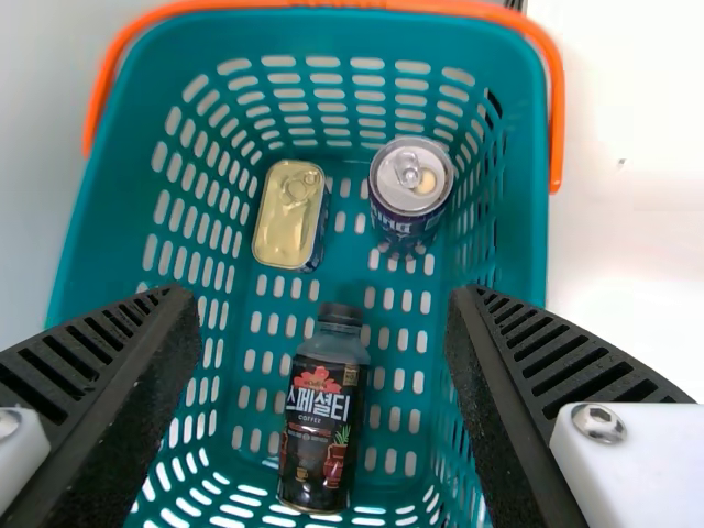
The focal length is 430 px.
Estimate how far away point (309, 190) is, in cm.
39.3
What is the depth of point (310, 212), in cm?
38.9
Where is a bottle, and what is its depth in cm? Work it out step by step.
Pixel: (331, 363)
Edges: (286, 403), (363, 413)
Span in the image = √((363 - 286)² + (413 - 403)²) = 78 px
Real span ≈ 6.3 cm
Depth = focal length × real span / span in the image = 430 × 6.3 / 78 = 34.7 cm
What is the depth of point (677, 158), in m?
0.278
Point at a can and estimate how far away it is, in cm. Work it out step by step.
Pixel: (292, 219)
Edges: (283, 267), (305, 162)
Span in the image = √((305 - 283)² + (267 - 162)²) = 107 px
Real span ≈ 10.0 cm
Depth = focal length × real span / span in the image = 430 × 10.0 / 107 = 40.2 cm
